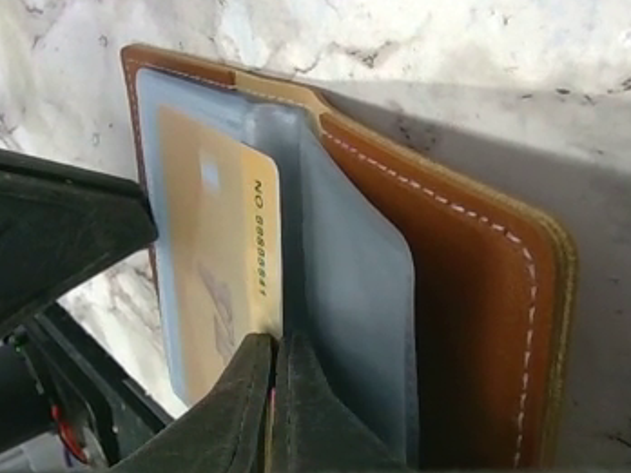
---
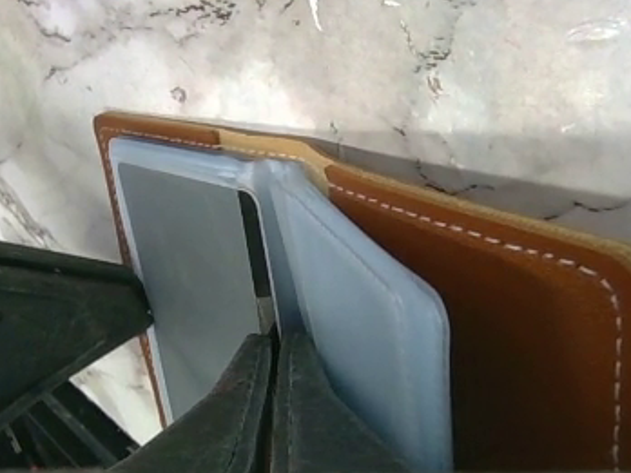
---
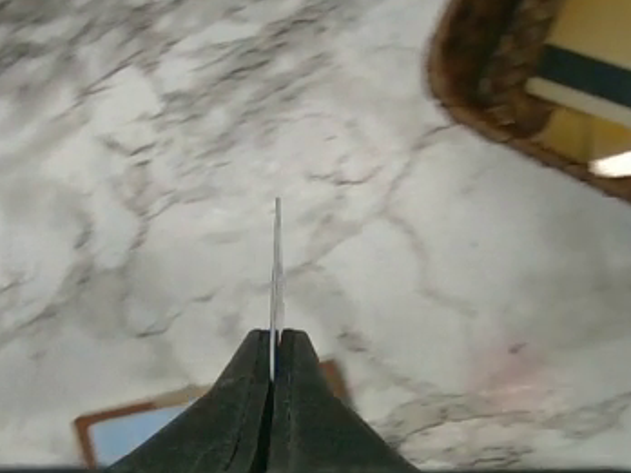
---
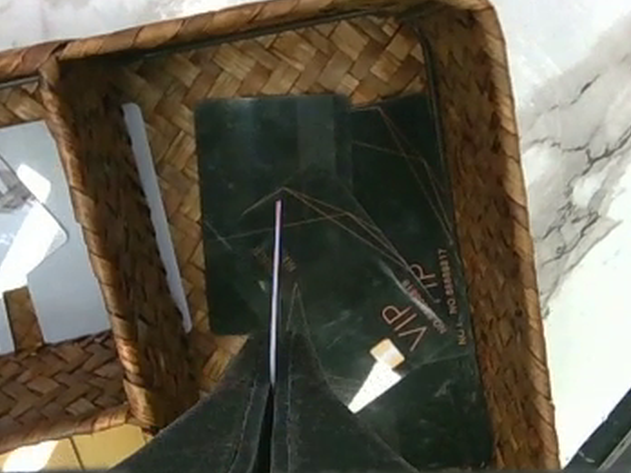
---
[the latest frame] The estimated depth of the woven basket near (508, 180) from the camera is 18.6 cm.
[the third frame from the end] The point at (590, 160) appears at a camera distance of 9.5 cm.
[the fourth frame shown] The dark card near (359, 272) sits 26.0 cm from the camera.
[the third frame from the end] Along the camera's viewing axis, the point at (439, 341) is 9.7 cm out.
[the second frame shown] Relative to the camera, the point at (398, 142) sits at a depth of 11.9 cm.
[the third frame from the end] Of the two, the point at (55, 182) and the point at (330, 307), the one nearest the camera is the point at (330, 307).
